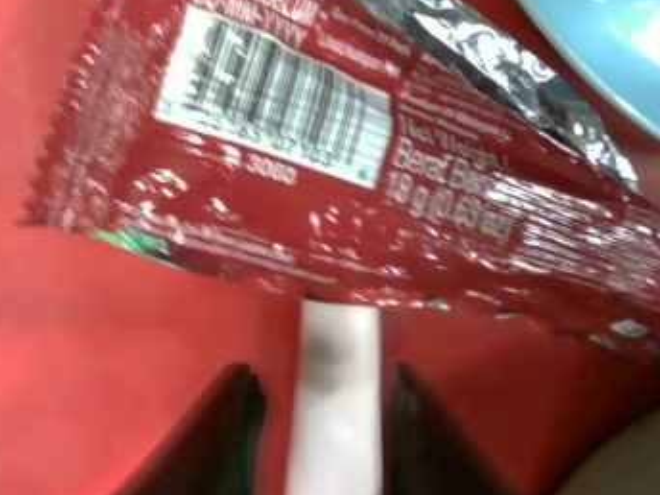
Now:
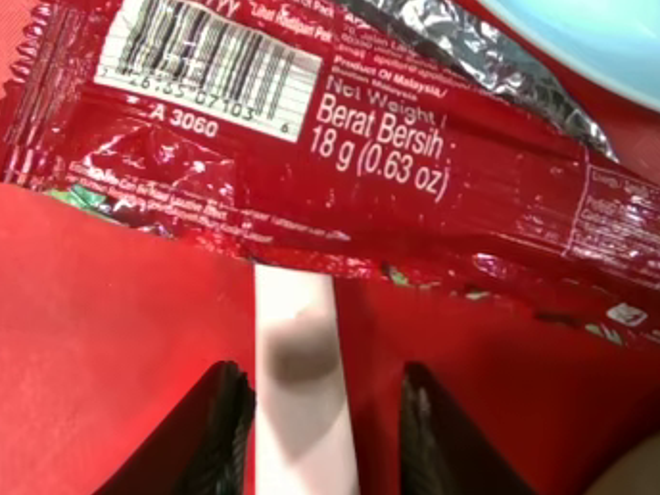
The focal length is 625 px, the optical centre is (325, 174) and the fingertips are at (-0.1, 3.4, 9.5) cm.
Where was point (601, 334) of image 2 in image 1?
[601, 343]
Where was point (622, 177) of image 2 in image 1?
[655, 216]
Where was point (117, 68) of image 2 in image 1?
[184, 104]
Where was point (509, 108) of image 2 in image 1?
[560, 148]
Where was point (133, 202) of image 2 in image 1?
[194, 245]
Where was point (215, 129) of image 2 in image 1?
[293, 175]
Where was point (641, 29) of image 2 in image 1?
out of view
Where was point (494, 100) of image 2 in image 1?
[547, 141]
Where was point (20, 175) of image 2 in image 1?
[66, 217]
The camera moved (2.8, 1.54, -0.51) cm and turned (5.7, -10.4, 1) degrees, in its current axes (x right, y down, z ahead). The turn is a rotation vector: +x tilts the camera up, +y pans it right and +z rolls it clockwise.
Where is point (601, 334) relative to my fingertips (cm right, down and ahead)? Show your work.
Same point in image 1: (601, 343)
Lens distortion: small
With the camera's turn undone = (601, 343) rotated by (-5.7, 10.4, -1) degrees = (768, 428)
Parallax in x = 768 - 601 = 167 px
Pixels from centre = 768 - 325 = 443 px
Depth = (focal length * move right - pixels from centre * move ahead) / parallax = (625 * 2.8 - 443 * (-0.51)) / 167 = (1750 - (-225.93)) / 167 = 1975.93 / 167 = 11.8 cm
Right of the camera = (x - centre x) * depth / focal length = (601 - 325) * 11.8 / 625 = 5.2 cm
Down from the camera = (y - centre y) * depth / focal length = (334 - 174) * 11.8 / 625 = 3.0 cm
Offset = (right, down, depth) - fingertips = (5.2, 3.0, 11.8) - (-0.1, 3.4, 9.5) = (5.3, -0.4, 2.3) cm
If I closed now, would that point be between the fingertips? no
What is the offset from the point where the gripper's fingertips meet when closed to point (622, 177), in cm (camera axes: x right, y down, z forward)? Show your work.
Same point in image 1: (655, 216)
Lens distortion: small
With the camera's turn undone = (655, 216) rotated by (-5.7, 10.4, -1) degrees = (824, 281)
Parallax in x = 824 - 622 = 202 px
Pixels from centre = 824 - 325 = 499 px
Depth = (focal length * move right - pixels from centre * move ahead) / parallax = (625 * 2.8 - 499 * (-0.51)) / 202 = (1750 - (-254.49)) / 202 = 2004.49 / 202 = 9.9 cm
Right of the camera = (x - centre x) * depth / focal length = (622 - 325) * 9.9 / 625 = 4.7 cm
Down from the camera = (y - centre y) * depth / focal length = (177 - 174) * 9.9 / 625 = 0.0 cm
Offset = (right, down, depth) - fingertips = (4.7, 0.0, 9.9) - (-0.1, 3.4, 9.5) = (4.8, -3.4, 0.4) cm
If I closed now, would that point be between the fingertips? no
